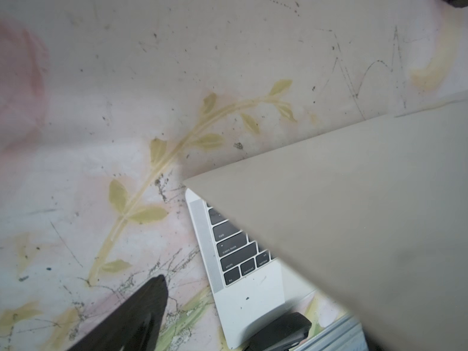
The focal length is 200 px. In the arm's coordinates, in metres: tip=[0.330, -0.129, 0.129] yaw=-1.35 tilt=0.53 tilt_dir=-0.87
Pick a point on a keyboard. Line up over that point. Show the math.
Keyboard: pixel (243, 256)
Spot straight below the gripper: (208, 207)
Offset right in the picture ≈ 0.036 m
Offset up in the picture ≈ -0.062 m
Picture right, in the arm's axes = (cos(yaw), sin(yaw)) = (cos(-1.35), sin(-1.35)) = (0.219, -0.976)
Picture up, in the arm's axes = (-sin(yaw), cos(yaw)) = (0.976, 0.219)
Move = offset right * picture right + offset up * picture up = 0.036 * (0.219, -0.976) + (-0.062) * (0.976, 0.219) = (-0.053, -0.049) m
Goal = tip + move = (0.330, -0.129) + (-0.053, -0.049) = (0.277, -0.178) m
Distance to move = sqrt((-0.053)^2 + (-0.049)^2) = 0.072 m
Lined up to begin with (within 0.02 m)? 0.072 >= 0.02, so no
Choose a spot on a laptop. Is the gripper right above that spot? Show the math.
Laptop: pixel (257, 288)
Spot straight below the gripper: (208, 207)
Offset right in the picture ≈ 0.056 m
Offset up in the picture ≈ -0.116 m
Picture right, in the arm's axes = (cos(yaw), sin(yaw)) = (cos(-1.35), sin(-1.35)) = (0.219, -0.976)
Picture up, in the arm's axes = (-sin(yaw), cos(yaw)) = (0.976, 0.219)
Move = offset right * picture right + offset up * picture up = 0.056 * (0.219, -0.976) + (-0.116) * (0.976, 0.219) = (-0.101, -0.080) m
Goal = tip + move = (0.330, -0.129) + (-0.101, -0.080) = (0.229, -0.209) m
Distance to move = sqrt((-0.101)^2 + (-0.080)^2) = 0.129 m
Lined up (within 0.02 m)? 0.129 >= 0.02, so no
